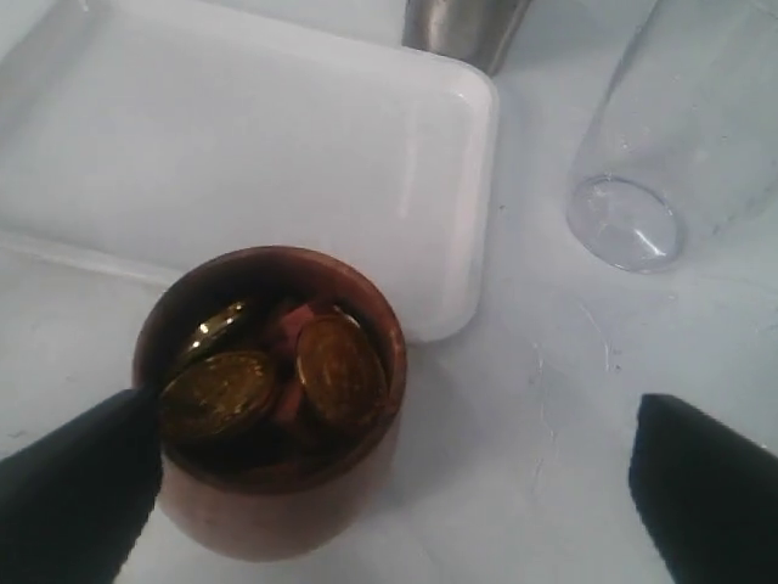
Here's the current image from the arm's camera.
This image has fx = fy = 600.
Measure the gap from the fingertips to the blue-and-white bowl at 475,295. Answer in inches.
The camera can't see the blue-and-white bowl from here.

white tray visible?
Yes.

